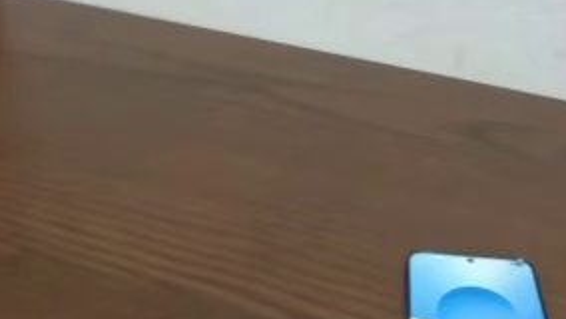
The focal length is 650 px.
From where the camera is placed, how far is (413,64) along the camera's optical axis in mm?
609

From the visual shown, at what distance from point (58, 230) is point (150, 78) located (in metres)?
0.206

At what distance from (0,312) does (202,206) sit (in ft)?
0.410

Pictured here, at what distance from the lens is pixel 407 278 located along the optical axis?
1.154 feet

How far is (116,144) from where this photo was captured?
471mm

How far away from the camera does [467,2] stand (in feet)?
1.851

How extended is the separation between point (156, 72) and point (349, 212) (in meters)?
0.246

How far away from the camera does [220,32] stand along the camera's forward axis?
0.663 meters

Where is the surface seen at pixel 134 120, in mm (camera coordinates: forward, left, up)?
(503, 107, 28)

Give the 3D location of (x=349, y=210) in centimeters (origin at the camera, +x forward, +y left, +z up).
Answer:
(41.4, -4.4, -3.3)

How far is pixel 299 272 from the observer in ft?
1.188

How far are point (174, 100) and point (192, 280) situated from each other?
0.210 meters

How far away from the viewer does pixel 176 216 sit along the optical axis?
40.3 cm

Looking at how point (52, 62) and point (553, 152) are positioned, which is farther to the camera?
point (52, 62)

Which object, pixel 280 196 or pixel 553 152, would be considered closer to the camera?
pixel 280 196

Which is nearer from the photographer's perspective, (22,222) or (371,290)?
(371,290)

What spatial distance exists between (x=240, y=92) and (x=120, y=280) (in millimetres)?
234

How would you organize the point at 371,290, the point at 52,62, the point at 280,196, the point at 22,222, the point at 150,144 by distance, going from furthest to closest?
the point at 52,62 → the point at 150,144 → the point at 280,196 → the point at 22,222 → the point at 371,290

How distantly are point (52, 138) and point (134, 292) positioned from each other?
0.567 feet

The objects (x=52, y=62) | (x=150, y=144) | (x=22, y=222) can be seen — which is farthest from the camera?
(x=52, y=62)

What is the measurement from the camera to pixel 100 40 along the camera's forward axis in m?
0.629

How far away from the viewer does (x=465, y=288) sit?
1.114ft

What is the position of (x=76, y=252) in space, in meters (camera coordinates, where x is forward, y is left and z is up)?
(0.374, 0.110, -0.051)
